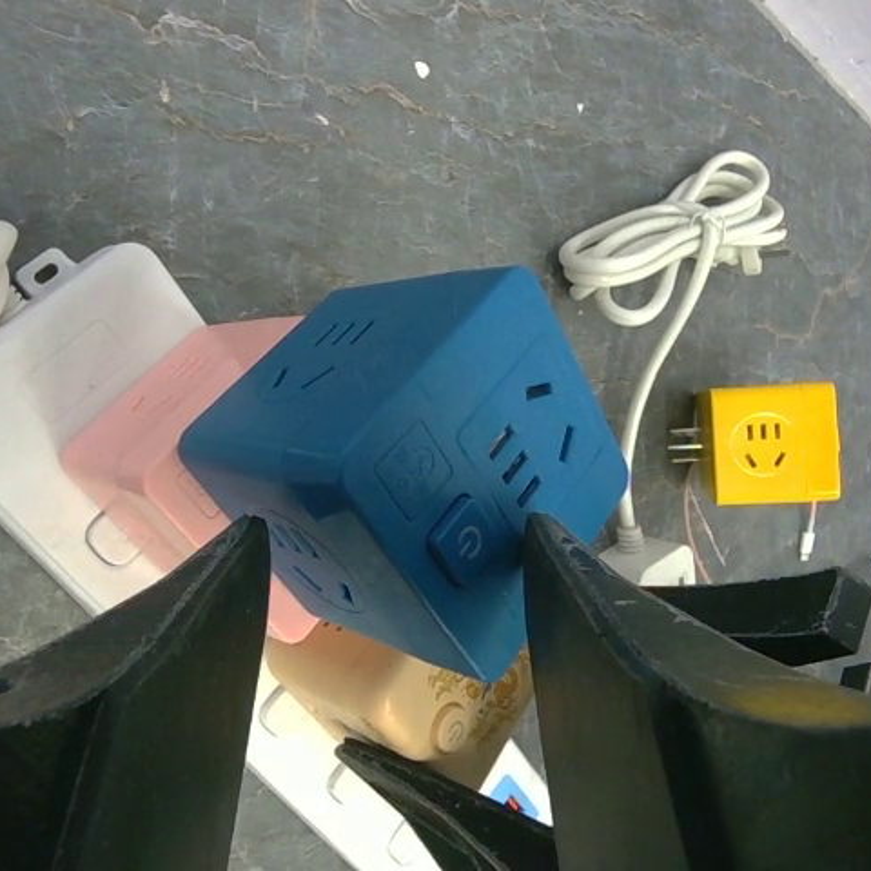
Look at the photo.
Consider two claims. First: the power strip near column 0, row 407 is farther from the lens than the blue cube plug. Second: the blue cube plug is farther from the lens than the power strip. Which one is correct, the first claim or the second claim?

the first claim

With one ping from a sonar on the camera, would it pick up the echo off the power strip after the one off the blue cube plug?

yes

Suppose the image is mirrored across its vertical midline. Is the pink cube near column 124, row 463 then right or left of centre?

right

If the pink cube near column 124, row 463 were spun around to face directly toward the blue cube plug, which side of the picture would it be facing, left or right?

right

To grab the power strip, should the gripper head left or right in the camera's view?

left

If a cursor that belongs on the blue cube plug sat on the power strip instead, which way would it be off, right or left?

left

